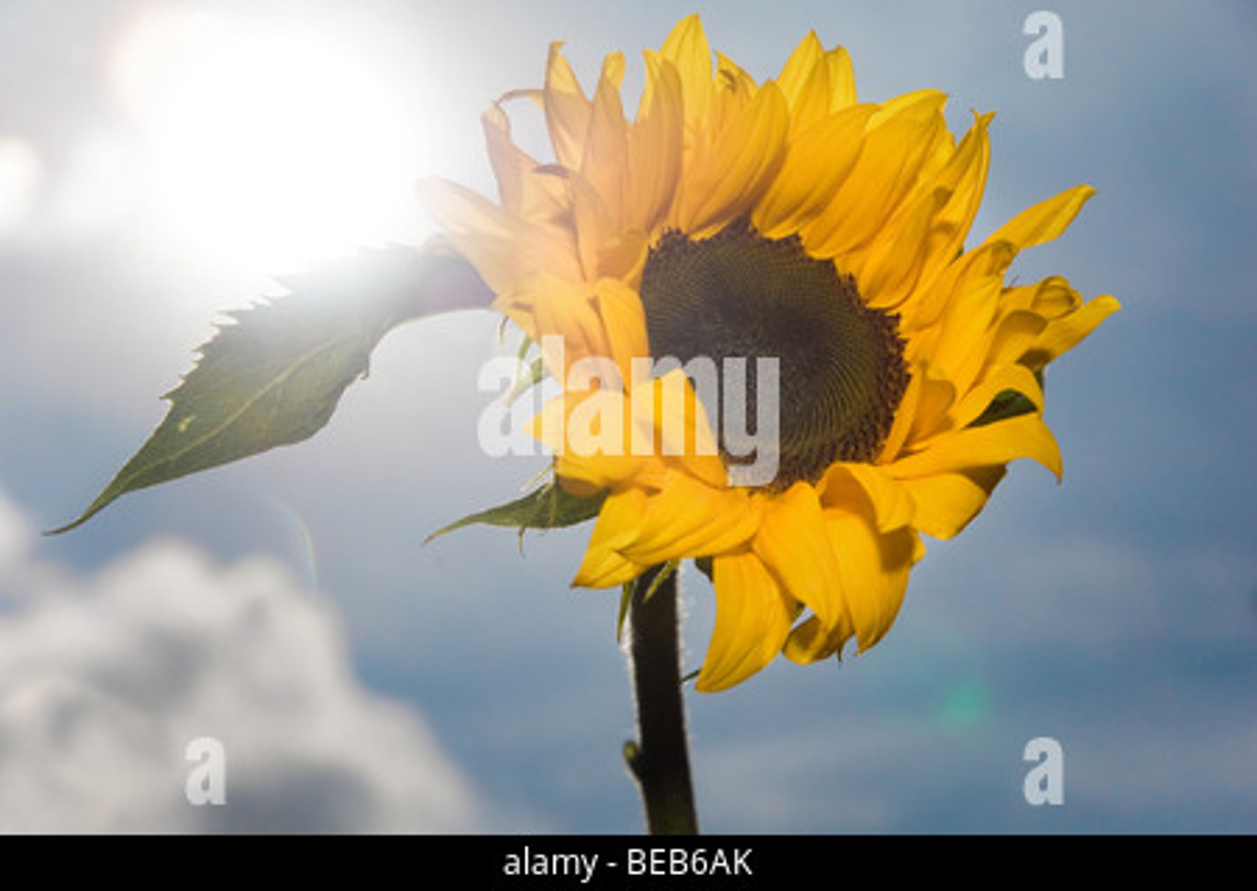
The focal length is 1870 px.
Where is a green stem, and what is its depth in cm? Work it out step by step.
Position in the image: (660, 708)
Edge pixels: (652, 571), (669, 833)
Span in pixels = √((669 - 652)² + (833 - 571)²) = 263 px
Real span ≈ 7.0 cm
Distance = focal length · real span / span in pixels = 1870 · 7.0 / 263 = 49.8 cm
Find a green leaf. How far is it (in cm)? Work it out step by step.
Position in the image: (294, 361)
Edge pixels: (60, 529), (456, 255)
Span in pixels = √((456 - 60)² + (529 - 255)²) = 482 px
Real span ≈ 11.1 cm
Distance = focal length · real span / span in pixels = 1870 · 11.1 / 482 = 43.1 cm
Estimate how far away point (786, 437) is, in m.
0.499
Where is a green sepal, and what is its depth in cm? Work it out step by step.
Position in the image: (534, 509)
Edge pixels: (428, 537), (604, 498)
Span in pixels = √((604 - 428)² + (537 - 498)²) = 180 px
Real span ≈ 4.3 cm
Distance = focal length · real span / span in pixels = 1870 · 4.3 / 180 = 44.7 cm
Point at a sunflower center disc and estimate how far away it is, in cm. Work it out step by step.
Position in the image: (783, 328)
Edge pixels: (660, 241), (886, 434)
Span in pixels = √((886 - 660)² + (434 - 241)²) = 297 px
Real span ≈ 8.1 cm
Distance = focal length · real span / span in pixels = 1870 · 8.1 / 297 = 51.0 cm
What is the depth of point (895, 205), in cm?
51.3
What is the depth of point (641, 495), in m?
0.439
